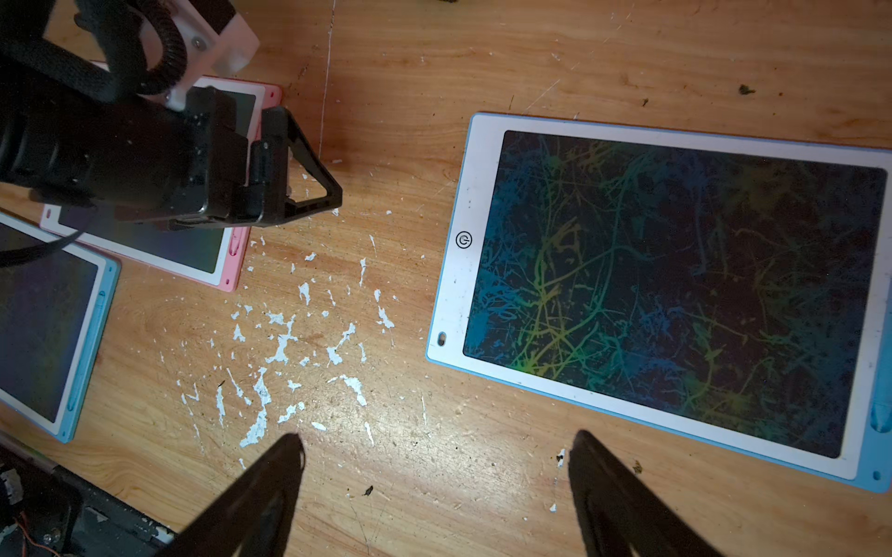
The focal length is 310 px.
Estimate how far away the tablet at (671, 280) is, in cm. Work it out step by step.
Real span ≈ 18.8 cm
Opposite edges: (658, 426), (685, 132)
Span in the image = √((685 - 658)² + (426 - 132)²) = 295 px
Distance = focal length · real span / span in the image = 310 · 18.8 / 295 = 19.8 cm
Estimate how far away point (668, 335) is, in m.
0.211
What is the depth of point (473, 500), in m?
0.236
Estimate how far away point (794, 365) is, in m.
0.194
